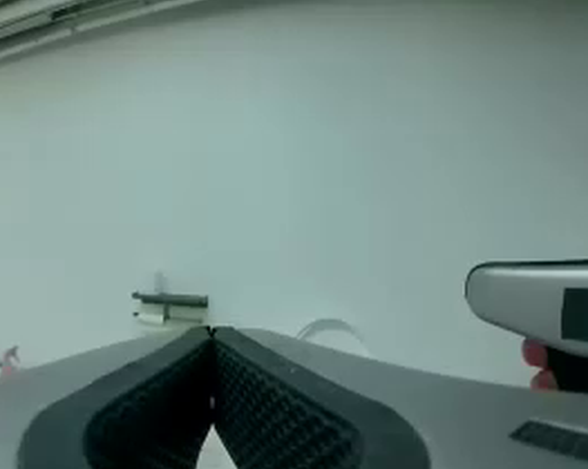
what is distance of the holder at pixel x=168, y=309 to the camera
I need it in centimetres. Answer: The depth is 145.5 centimetres.
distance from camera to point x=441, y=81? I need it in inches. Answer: I'd estimate 64.6 inches.
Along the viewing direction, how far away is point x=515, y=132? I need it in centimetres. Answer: Around 160.5 centimetres.
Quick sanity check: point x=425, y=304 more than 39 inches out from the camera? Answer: yes
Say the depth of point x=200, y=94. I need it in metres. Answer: It's roughly 1.624 metres from the lens.
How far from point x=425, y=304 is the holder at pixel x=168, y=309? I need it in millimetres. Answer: It's about 1127 millimetres.
